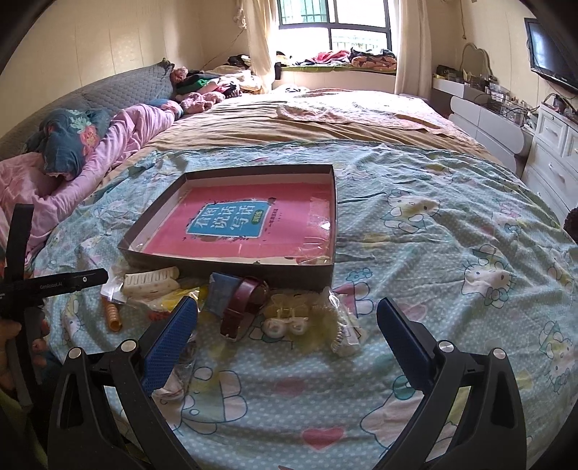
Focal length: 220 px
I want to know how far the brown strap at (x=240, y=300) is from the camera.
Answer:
That's 18.3 centimeters.
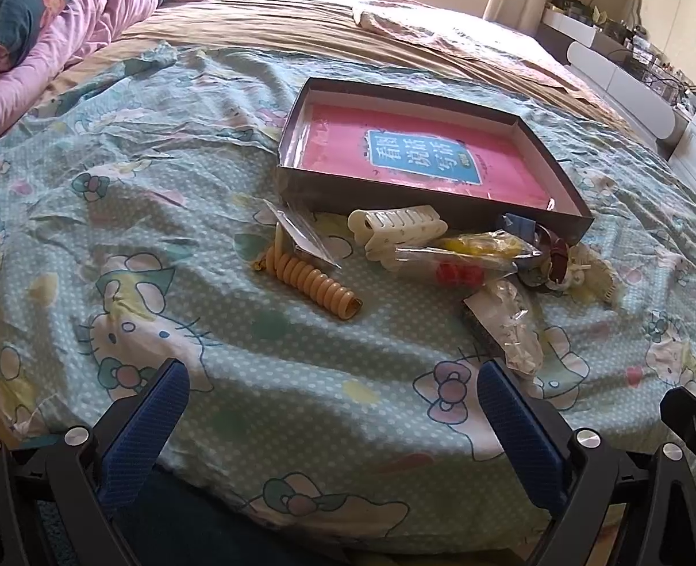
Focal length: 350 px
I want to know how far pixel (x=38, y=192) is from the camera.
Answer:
That's 25.3 centimeters.
